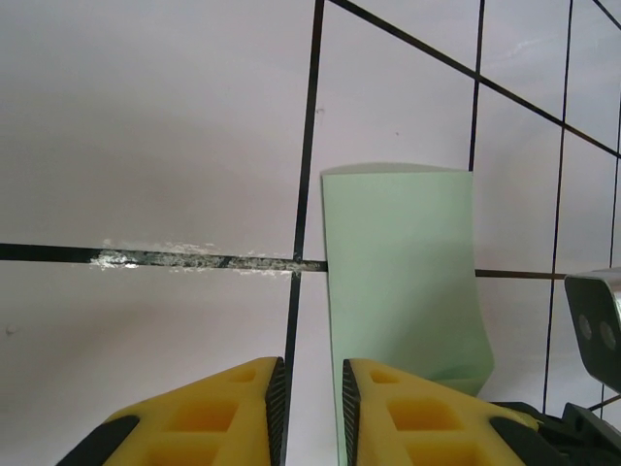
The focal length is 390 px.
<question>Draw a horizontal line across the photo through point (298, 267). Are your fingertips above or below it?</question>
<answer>below</answer>
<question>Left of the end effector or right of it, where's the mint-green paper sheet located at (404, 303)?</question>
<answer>right</answer>
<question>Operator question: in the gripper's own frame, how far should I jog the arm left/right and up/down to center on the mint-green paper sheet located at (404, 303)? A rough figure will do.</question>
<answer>right: 2 inches, down: 1 inch</answer>
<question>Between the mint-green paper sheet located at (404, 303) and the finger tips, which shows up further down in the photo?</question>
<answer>the finger tips</answer>
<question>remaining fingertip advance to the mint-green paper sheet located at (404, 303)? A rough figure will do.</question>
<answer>3 inches</answer>
